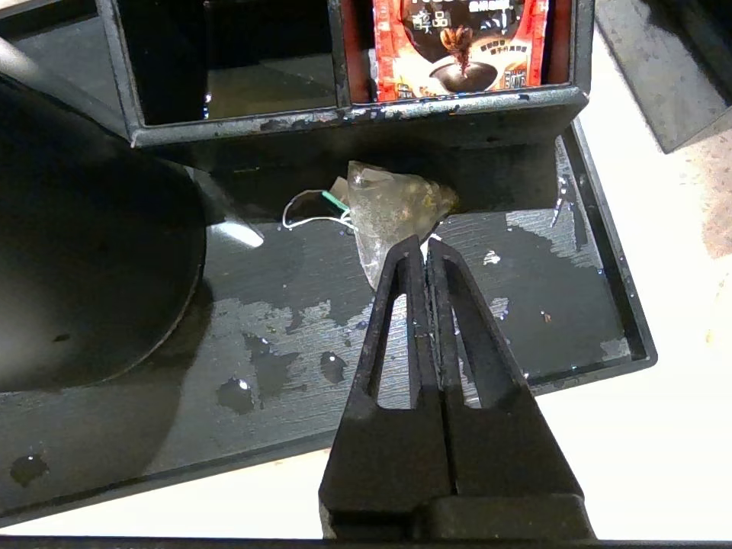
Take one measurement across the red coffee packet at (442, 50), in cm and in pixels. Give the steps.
Real span ≈ 6.4 cm
Edge pixels: (376, 50), (542, 50)
Span in the image = 542 - 376 = 166 px
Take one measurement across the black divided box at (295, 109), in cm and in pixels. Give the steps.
Real span ≈ 16.1 cm
Edge pixels: (122, 109), (582, 109)
Span in the image = 582 - 122 = 460 px
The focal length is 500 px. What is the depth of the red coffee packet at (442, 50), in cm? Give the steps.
Distance = focal length * real span / span in the image = 500 * 6.4 / 166 = 19.3 cm
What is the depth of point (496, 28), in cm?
18.2
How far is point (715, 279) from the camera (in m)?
0.22
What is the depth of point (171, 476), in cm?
22.1
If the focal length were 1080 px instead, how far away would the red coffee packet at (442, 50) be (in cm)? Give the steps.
Distance = focal length * real span / span in the image = 1080 * 6.4 / 166 = 41.6 cm
